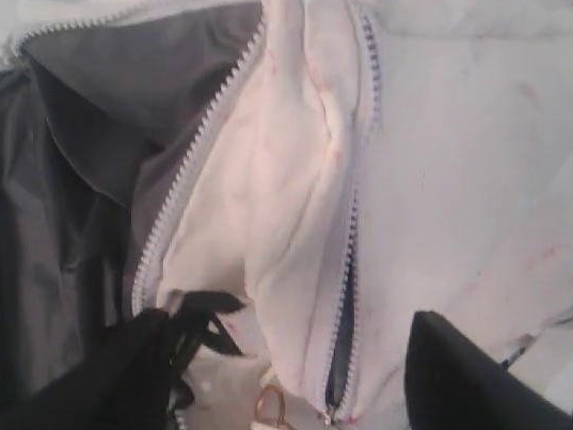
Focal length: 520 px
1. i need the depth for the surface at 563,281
It's about 35.1 centimetres away.
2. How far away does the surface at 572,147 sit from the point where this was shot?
37.2 centimetres from the camera.
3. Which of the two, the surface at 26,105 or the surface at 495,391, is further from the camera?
Farther: the surface at 26,105
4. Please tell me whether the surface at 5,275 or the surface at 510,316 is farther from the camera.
The more distant is the surface at 510,316.
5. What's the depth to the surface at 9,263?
The depth is 25.0 centimetres.
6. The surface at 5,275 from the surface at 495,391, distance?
roughly 23.2 centimetres
